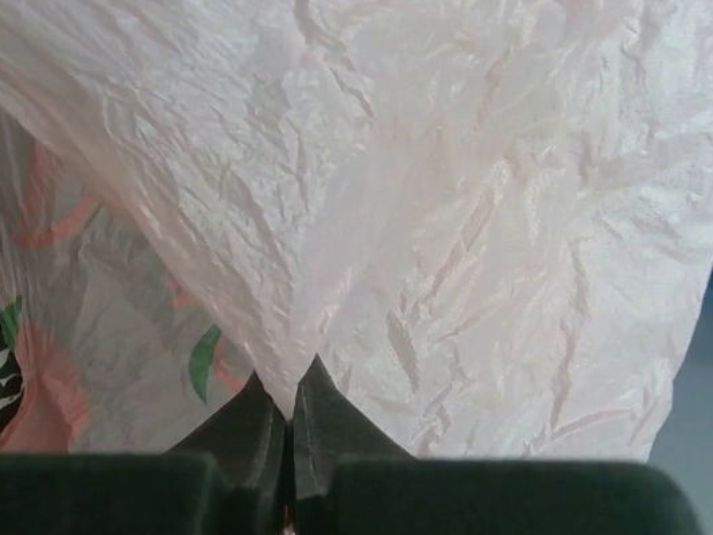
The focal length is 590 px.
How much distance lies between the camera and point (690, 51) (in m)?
0.206

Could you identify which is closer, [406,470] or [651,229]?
[406,470]

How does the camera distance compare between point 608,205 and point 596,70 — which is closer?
point 596,70

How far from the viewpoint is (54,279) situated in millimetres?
246

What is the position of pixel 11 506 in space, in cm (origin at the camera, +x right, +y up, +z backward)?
(-1.9, -1.3, -3.0)

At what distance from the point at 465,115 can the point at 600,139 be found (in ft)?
0.187

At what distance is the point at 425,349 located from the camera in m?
0.195

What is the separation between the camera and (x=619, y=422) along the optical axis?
256mm

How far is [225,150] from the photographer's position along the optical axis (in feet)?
0.426

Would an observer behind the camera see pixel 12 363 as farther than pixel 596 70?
Yes

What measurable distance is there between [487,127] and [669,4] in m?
0.073

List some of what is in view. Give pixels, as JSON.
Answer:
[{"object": "pink film", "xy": [425, 152]}]

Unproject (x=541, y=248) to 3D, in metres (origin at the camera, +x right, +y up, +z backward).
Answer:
(0.064, 0.007, -0.213)

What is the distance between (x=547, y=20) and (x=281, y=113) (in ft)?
0.303

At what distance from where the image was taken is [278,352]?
0.403 ft

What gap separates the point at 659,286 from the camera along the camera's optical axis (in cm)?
23.7

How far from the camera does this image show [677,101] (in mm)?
211

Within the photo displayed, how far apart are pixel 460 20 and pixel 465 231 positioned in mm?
64
